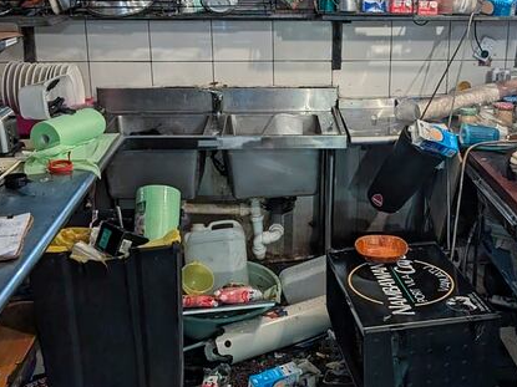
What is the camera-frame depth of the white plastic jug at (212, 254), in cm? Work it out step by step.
Opposite edges: (216, 221), (216, 288)
Real size across the line of sight ≈ 28.6 cm
Size in the image = 288 - 221 = 67 px
Focal length ≈ 660 px
Depth = focal length * real size / size in the image = 660 * 28.6 / 67 = 281.7 cm
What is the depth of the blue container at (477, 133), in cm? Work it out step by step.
Opposite edges: (458, 135), (500, 135)
Real size across the line of sight ≈ 16.8 cm
Size in the image = 500 - 458 = 42 px
Depth = focal length * real size / size in the image = 660 * 16.8 / 42 = 264.0 cm
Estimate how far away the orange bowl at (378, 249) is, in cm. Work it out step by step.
Opposite edges: (354, 245), (408, 249)
Real size across the line of sight ≈ 20.4 cm
Size in the image = sqrt((408 - 354)^2 + (249 - 245)^2) = 54 px
Depth = focal length * real size / size in the image = 660 * 20.4 / 54 = 249.3 cm
